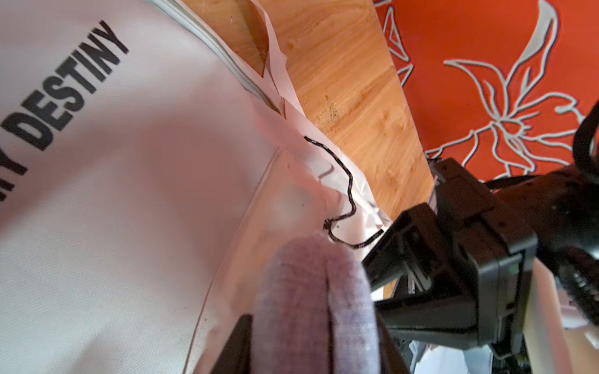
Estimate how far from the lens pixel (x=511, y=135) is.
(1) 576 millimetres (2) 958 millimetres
(1) 576 millimetres
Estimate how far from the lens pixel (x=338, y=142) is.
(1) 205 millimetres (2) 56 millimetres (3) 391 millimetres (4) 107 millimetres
(3) 391 millimetres
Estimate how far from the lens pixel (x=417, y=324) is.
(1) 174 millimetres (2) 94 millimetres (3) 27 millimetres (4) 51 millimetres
(1) 174 millimetres
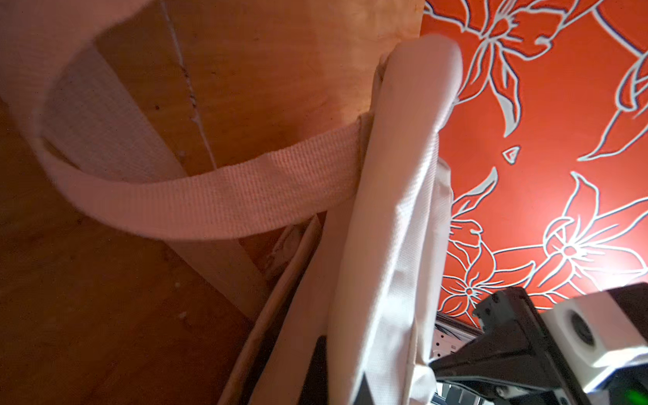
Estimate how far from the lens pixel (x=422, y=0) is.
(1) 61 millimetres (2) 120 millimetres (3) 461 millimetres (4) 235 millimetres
(3) 461 millimetres
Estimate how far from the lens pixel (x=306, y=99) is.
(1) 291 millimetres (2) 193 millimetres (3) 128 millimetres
(2) 193 millimetres
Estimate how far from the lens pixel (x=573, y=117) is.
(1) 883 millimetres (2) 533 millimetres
(2) 533 millimetres
